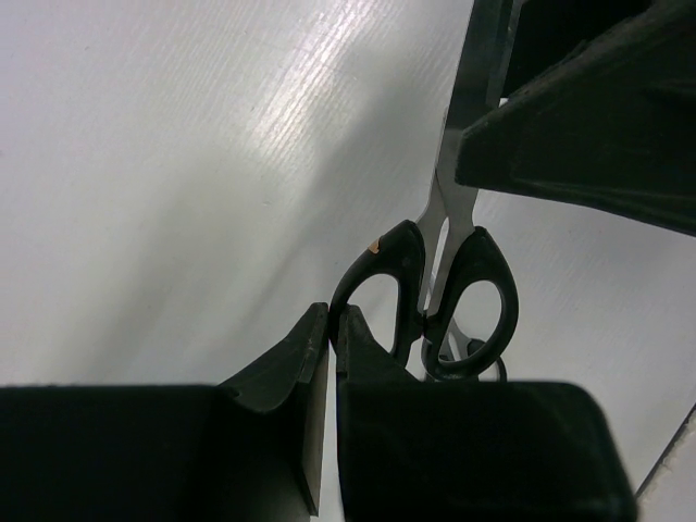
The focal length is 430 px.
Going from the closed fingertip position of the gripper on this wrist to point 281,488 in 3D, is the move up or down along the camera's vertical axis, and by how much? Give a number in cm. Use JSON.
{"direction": "down", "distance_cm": 1.9}

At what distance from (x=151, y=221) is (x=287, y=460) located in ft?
0.640

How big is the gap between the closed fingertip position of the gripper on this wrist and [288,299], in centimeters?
10.9

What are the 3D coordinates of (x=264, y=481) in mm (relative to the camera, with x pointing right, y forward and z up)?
(-12, 60, -31)

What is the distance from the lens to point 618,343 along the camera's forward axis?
32.2cm

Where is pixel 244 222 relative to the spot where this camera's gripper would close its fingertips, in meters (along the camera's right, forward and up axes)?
(-0.054, 0.090, 0.041)

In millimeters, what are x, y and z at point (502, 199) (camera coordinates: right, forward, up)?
(99, 275, 44)

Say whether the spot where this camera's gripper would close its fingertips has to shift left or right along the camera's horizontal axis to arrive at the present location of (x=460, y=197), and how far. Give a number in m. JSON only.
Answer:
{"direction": "right", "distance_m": 0.037}

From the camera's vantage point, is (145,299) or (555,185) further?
(145,299)

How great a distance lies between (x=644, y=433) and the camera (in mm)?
347

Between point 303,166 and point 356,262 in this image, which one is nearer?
point 356,262

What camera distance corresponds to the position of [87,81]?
0.684 ft

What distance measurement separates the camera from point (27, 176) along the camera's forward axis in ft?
0.690

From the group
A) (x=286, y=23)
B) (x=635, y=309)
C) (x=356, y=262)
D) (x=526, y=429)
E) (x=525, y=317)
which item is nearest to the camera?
(x=526, y=429)

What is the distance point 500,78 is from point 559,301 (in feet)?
0.776

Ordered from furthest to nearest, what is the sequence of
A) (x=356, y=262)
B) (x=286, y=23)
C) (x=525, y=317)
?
1. (x=525, y=317)
2. (x=286, y=23)
3. (x=356, y=262)

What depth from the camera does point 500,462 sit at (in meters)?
0.030

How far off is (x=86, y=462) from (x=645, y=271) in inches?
14.62

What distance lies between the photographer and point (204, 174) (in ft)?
0.754

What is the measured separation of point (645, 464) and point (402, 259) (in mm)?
363

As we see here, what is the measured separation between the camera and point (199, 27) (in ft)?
0.707

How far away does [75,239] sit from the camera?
221 mm

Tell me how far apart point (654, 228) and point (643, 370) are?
4.45 inches

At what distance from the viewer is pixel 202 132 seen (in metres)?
0.225

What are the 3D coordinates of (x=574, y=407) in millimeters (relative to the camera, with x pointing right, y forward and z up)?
(17, 33, -11)

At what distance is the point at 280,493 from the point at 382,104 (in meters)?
0.221

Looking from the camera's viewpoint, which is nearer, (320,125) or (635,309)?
(320,125)
